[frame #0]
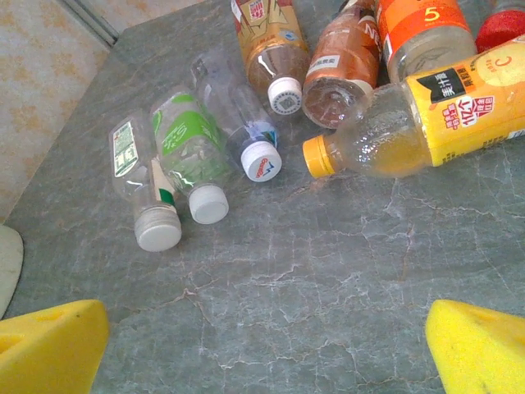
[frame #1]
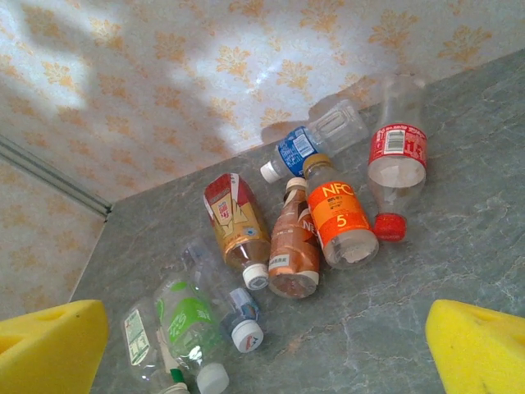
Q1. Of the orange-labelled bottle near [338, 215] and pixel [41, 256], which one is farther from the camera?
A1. Pixel [41, 256].

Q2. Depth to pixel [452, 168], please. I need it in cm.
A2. 36.3 cm.

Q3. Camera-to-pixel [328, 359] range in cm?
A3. 32.2 cm.

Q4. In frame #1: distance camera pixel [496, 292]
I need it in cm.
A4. 27.6 cm.

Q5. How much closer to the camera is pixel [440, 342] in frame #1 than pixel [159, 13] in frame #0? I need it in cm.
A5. 53.7 cm.

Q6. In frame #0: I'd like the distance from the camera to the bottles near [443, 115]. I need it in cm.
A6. 18.5 cm.

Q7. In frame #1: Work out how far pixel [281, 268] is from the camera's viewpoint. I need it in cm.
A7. 33.7 cm.

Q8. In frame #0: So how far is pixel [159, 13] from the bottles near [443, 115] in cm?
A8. 62.1 cm.

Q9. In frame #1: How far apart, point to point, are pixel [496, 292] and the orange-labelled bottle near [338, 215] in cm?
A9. 15.3 cm.

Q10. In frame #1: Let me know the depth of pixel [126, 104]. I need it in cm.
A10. 57.2 cm.

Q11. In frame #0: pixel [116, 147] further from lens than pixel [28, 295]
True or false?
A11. False.

